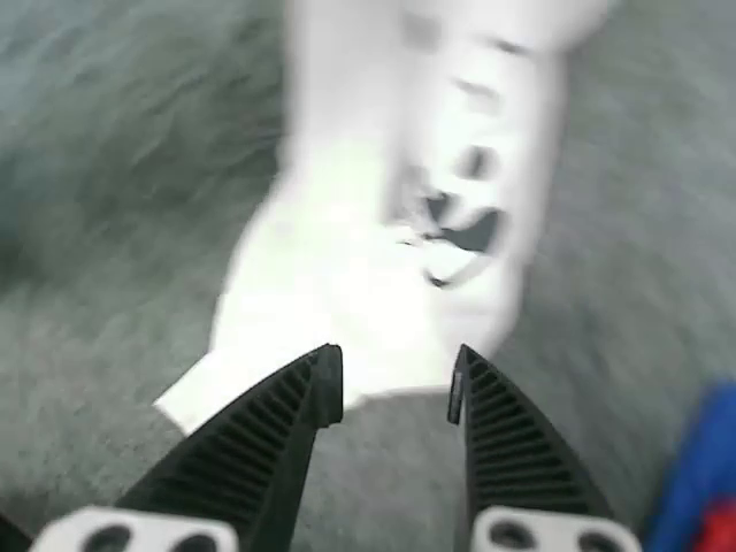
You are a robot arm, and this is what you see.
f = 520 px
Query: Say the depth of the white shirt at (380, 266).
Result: 24.6 centimetres.
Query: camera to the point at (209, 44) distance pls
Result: 23.0 centimetres.
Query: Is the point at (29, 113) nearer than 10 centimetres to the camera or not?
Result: Nope.
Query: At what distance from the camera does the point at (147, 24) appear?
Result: 22.6 centimetres.
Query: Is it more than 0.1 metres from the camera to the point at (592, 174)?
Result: Yep.
